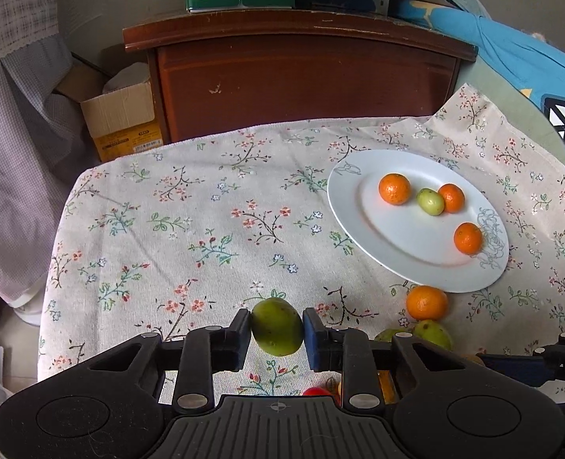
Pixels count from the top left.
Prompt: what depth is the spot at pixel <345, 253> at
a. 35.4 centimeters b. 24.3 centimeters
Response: b

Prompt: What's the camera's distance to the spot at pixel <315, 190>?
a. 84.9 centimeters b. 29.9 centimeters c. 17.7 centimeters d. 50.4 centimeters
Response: b

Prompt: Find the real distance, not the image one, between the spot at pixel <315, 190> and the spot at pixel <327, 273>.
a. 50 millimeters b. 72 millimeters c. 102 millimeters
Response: c

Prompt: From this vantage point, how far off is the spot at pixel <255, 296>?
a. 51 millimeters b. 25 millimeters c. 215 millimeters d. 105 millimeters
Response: c

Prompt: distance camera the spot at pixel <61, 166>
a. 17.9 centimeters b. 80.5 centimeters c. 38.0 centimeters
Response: c

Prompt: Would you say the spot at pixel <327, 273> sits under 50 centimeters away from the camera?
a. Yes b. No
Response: a

